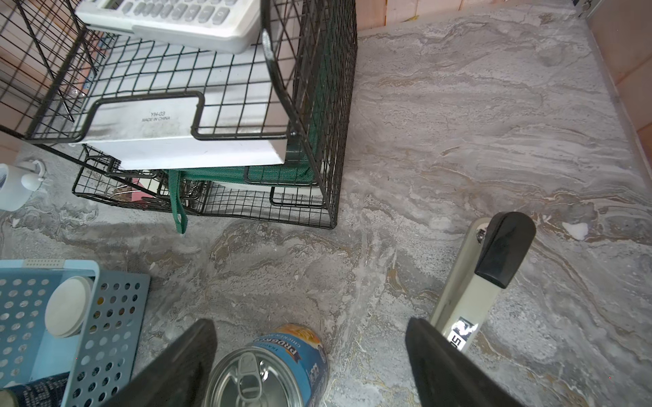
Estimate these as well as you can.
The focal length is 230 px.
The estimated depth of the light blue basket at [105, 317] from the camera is 29 cm.
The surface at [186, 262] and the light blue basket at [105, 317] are 11 cm apart.
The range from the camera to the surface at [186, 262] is 35 cm.
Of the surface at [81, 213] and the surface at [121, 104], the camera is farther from the surface at [81, 213].
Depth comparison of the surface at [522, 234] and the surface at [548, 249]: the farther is the surface at [548, 249].
